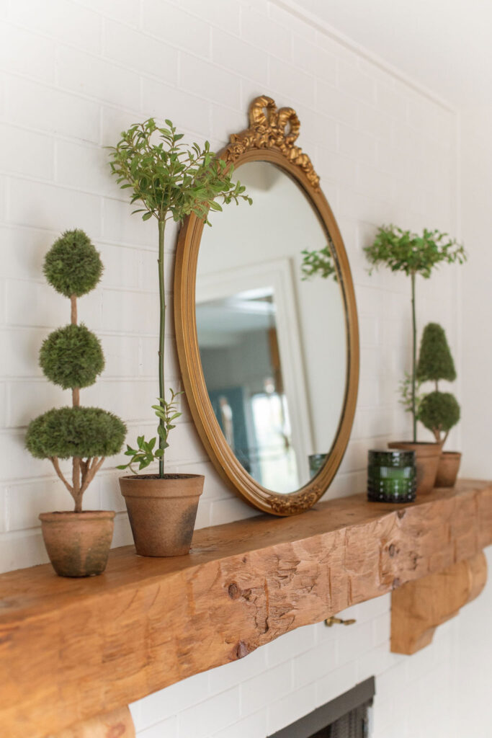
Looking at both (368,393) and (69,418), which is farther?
(368,393)

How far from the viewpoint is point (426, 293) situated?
2293 mm

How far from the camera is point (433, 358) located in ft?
6.78

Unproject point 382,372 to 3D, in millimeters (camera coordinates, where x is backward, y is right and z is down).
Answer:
(-2055, 395, 11)

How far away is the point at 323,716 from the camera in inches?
70.5

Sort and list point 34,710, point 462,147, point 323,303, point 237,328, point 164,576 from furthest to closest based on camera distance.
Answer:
point 462,147
point 323,303
point 237,328
point 164,576
point 34,710

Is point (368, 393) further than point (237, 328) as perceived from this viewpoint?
Yes

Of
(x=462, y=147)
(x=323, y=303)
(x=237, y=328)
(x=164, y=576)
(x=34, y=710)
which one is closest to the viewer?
(x=34, y=710)

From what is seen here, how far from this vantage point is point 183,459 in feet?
4.67

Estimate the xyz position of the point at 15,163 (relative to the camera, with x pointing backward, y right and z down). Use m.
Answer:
(-1.15, -0.37, -0.33)

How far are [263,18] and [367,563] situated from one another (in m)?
1.27

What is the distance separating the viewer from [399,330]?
84.2 inches

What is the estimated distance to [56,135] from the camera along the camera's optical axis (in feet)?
3.99

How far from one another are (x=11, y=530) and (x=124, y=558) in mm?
188

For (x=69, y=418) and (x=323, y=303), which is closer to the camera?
(x=69, y=418)

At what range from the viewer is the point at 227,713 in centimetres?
153

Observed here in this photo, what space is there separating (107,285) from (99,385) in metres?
0.18

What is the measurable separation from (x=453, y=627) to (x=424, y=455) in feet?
2.74

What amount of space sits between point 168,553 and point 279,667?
0.67 metres

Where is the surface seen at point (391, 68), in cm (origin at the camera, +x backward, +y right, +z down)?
(-210, 43, -89)

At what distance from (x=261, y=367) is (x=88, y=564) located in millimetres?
677

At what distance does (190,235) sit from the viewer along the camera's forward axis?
141cm

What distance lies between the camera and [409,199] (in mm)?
2213
